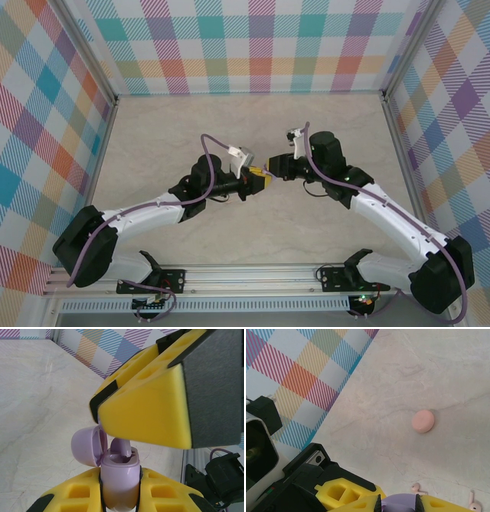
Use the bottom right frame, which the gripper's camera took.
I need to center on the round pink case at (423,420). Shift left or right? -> right
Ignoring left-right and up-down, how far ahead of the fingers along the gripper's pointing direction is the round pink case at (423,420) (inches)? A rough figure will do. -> 11 in
